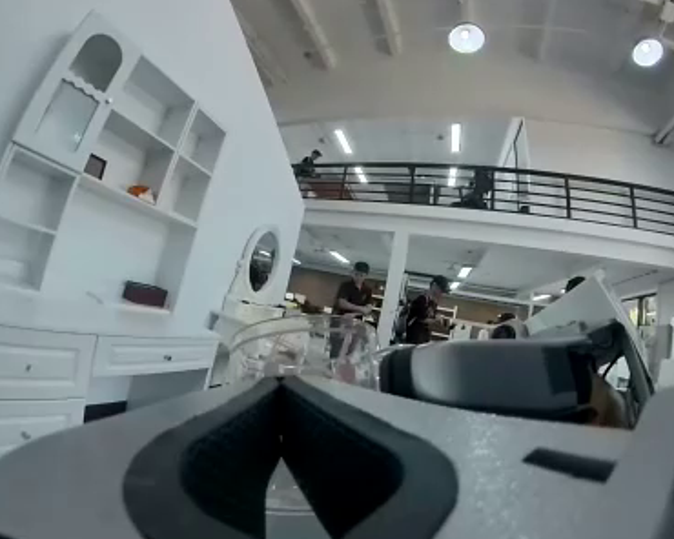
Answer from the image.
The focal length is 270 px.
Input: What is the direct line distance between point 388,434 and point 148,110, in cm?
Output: 172.5 cm
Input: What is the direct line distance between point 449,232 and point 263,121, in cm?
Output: 326.8 cm
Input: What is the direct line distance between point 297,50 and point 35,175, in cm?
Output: 441.3 cm
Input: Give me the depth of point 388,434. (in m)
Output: 0.072 m
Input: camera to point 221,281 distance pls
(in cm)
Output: 197.6 cm
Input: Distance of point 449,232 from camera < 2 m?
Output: No
